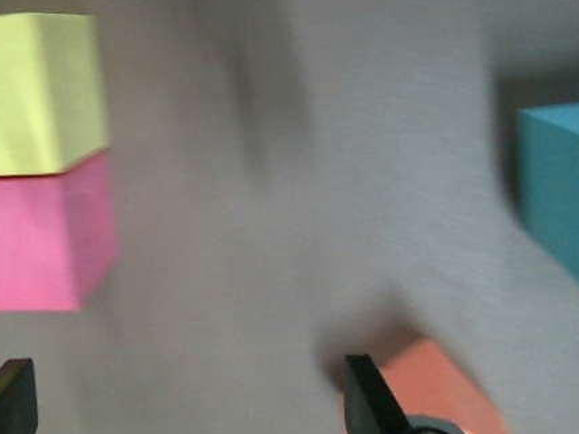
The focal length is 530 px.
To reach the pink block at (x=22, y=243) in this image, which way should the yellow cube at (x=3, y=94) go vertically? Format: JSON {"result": "down"}
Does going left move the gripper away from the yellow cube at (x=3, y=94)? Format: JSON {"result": false}
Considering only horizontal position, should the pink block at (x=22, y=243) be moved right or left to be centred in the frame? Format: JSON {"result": "right"}
